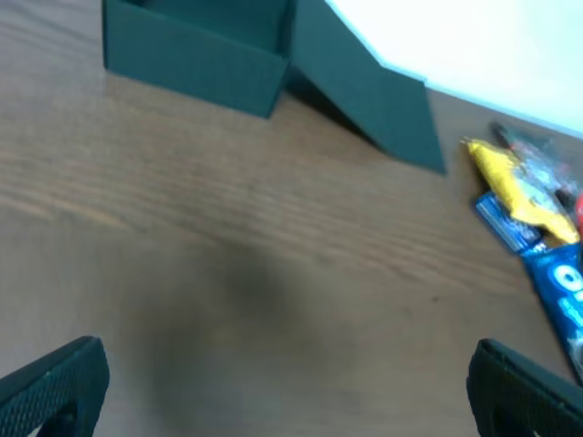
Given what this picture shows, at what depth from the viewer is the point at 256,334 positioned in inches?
12.19

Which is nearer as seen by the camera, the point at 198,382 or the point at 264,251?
the point at 198,382

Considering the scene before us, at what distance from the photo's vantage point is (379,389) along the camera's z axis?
320 millimetres

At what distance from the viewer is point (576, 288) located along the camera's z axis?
409 millimetres

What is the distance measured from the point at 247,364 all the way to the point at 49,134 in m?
0.263

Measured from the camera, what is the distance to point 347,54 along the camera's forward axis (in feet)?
1.630

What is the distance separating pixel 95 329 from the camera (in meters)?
0.272

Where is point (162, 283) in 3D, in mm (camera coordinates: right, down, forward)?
(-101, 51, 306)

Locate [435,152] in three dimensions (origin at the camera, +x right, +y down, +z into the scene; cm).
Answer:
(18.9, -8.7, 52.2)

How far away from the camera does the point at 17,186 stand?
0.307m

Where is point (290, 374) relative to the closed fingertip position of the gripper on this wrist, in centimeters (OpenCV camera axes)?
(0.2, 8.6, 20.7)

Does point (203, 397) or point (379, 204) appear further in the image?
point (379, 204)

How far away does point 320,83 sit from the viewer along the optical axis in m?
0.408

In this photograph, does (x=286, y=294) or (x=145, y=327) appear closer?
(x=145, y=327)

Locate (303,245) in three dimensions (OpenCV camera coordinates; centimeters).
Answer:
(1.0, 2.6, 37.1)

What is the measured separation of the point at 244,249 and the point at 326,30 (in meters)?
0.297

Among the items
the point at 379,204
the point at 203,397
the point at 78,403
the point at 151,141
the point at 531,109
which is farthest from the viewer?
the point at 531,109

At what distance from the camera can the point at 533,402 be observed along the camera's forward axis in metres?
0.071

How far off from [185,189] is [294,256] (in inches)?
4.60

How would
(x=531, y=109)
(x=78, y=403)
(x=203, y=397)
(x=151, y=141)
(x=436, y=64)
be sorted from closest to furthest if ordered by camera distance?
1. (x=78, y=403)
2. (x=203, y=397)
3. (x=151, y=141)
4. (x=436, y=64)
5. (x=531, y=109)

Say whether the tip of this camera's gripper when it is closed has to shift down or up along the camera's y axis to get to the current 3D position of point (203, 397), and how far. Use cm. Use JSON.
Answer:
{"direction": "down", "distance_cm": 9.1}

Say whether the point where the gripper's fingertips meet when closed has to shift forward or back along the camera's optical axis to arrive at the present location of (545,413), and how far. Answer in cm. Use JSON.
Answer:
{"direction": "back", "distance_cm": 2.7}

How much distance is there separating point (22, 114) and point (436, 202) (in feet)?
1.433

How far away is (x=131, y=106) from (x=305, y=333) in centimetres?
27.7

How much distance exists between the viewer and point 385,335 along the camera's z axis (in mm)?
349

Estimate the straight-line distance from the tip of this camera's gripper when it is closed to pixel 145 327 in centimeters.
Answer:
22.0

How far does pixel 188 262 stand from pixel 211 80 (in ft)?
0.654
